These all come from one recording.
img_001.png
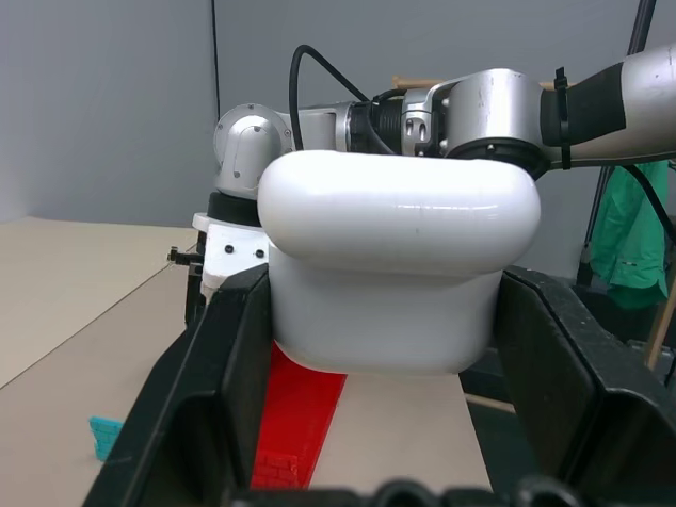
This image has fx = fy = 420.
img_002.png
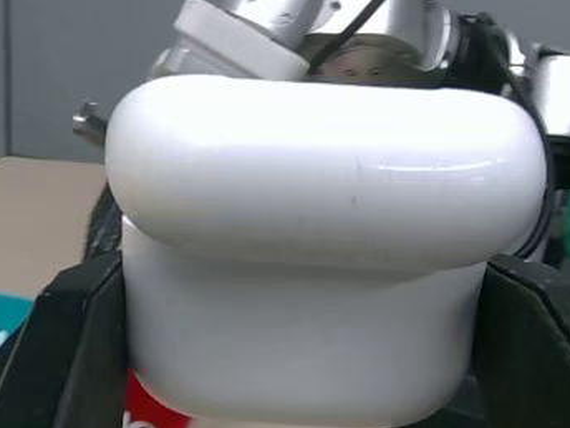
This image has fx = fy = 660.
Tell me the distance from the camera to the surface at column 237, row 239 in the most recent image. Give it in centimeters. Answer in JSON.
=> {"answer_cm": 7.7}
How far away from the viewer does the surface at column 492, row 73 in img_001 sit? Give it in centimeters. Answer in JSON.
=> {"answer_cm": 29.4}
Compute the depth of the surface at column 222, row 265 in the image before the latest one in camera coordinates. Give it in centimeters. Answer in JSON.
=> {"answer_cm": 28.6}
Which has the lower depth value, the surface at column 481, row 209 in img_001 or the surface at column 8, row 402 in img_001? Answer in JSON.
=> {"answer": "surface at column 481, row 209 in img_001"}
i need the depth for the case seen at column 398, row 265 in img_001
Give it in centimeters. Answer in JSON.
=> {"answer_cm": 7.6}
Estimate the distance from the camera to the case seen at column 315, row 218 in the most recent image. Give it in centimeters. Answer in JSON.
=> {"answer_cm": 7.5}
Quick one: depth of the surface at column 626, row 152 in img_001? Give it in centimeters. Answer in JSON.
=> {"answer_cm": 28.4}
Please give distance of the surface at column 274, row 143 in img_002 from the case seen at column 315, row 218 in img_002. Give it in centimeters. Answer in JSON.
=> {"answer_cm": 1.0}
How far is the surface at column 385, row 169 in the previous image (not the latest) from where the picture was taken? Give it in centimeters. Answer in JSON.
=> {"answer_cm": 7.5}
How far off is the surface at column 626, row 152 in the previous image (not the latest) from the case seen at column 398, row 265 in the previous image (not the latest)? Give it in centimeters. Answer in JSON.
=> {"answer_cm": 28.9}
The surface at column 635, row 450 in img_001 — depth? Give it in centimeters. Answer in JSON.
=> {"answer_cm": 5.8}
